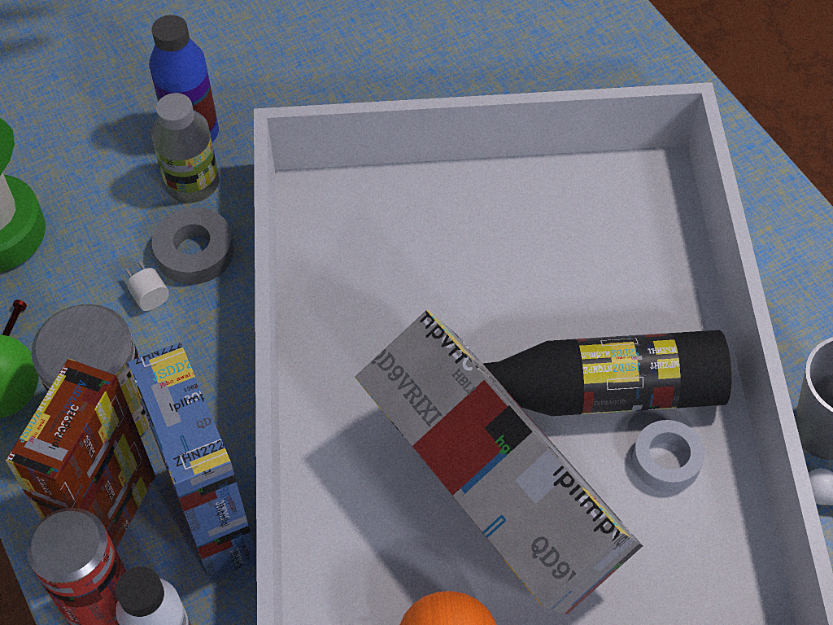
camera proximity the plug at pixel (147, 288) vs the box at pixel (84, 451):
the box
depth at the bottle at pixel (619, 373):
104.6 centimetres
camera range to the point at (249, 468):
107.1 centimetres
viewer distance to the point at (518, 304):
114.7 centimetres
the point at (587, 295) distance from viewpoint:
115.2 centimetres
